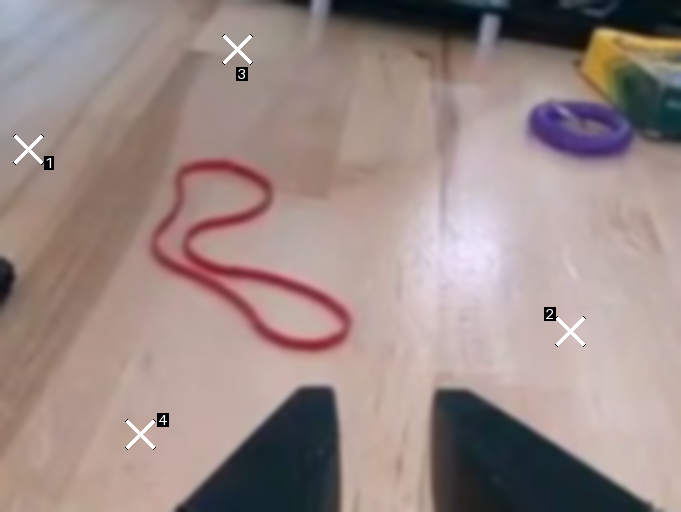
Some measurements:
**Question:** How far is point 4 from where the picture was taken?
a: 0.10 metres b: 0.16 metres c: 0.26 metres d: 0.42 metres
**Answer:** c

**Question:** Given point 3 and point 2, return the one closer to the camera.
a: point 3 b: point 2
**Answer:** b

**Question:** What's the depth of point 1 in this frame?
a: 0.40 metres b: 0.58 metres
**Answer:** a

